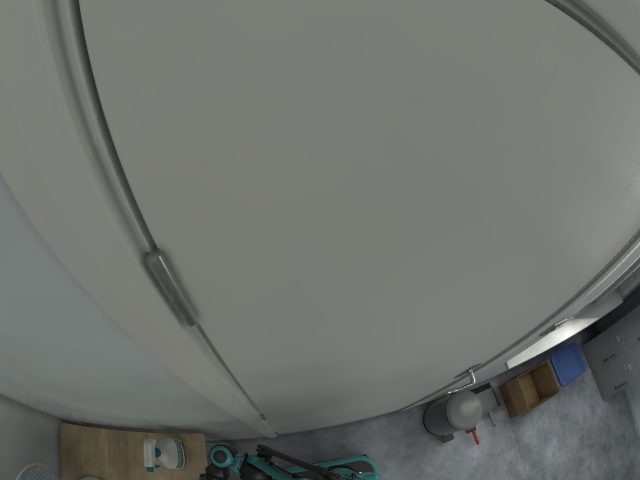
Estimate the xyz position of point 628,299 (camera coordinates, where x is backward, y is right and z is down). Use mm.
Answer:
(-1739, 3000, 579)

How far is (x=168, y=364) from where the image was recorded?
26.7cm

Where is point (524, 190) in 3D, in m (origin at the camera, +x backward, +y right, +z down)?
(-0.185, 0.154, -0.037)

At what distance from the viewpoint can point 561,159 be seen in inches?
6.53

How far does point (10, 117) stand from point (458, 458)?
2.298 m

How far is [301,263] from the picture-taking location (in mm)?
198

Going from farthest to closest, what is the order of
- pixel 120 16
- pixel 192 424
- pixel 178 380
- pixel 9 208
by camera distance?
pixel 192 424
pixel 178 380
pixel 9 208
pixel 120 16

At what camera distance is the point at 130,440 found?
745 millimetres

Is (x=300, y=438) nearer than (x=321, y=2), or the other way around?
(x=321, y=2)

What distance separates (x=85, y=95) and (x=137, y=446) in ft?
3.824

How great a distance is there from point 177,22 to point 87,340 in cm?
29.5

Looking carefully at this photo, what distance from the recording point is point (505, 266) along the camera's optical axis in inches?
11.03

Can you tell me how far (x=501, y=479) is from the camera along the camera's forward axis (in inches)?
51.86

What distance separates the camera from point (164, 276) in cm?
16.7

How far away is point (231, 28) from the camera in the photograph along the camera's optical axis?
83 millimetres

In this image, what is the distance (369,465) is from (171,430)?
104.0 centimetres

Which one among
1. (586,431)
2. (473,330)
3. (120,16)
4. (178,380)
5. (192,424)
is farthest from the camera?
(586,431)

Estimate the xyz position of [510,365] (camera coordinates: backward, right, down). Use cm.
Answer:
(-116.0, 93.0, 61.3)

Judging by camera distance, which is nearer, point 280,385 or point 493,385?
point 280,385

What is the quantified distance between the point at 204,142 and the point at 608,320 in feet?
11.994

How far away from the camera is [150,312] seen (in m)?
0.186

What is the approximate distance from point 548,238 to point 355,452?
180.8 centimetres

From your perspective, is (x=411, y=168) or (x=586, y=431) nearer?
(x=411, y=168)
